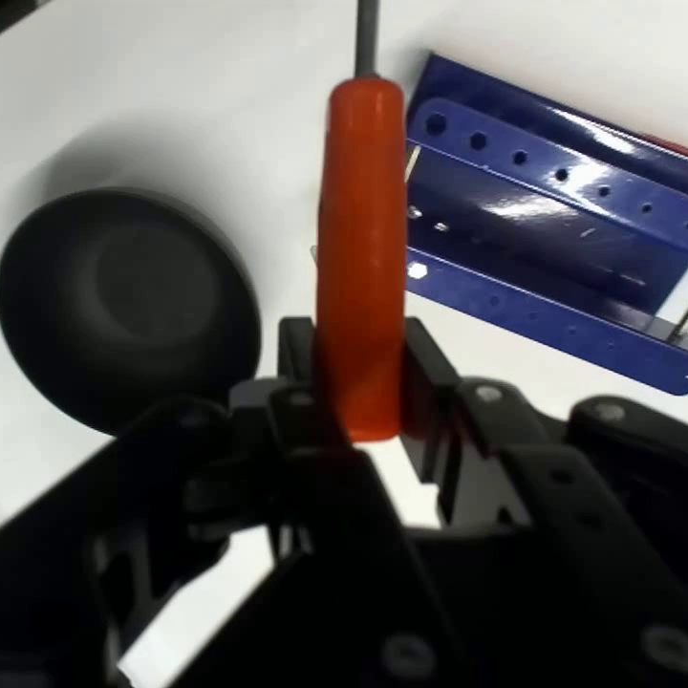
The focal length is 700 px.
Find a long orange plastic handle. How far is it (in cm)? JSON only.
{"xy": [360, 242], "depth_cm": 15.1}
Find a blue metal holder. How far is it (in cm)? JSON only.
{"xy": [509, 194], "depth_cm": 41.5}
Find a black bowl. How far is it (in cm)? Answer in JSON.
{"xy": [127, 304], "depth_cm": 53.5}
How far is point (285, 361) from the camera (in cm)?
15.1
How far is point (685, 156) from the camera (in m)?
0.370
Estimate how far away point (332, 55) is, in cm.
44.6
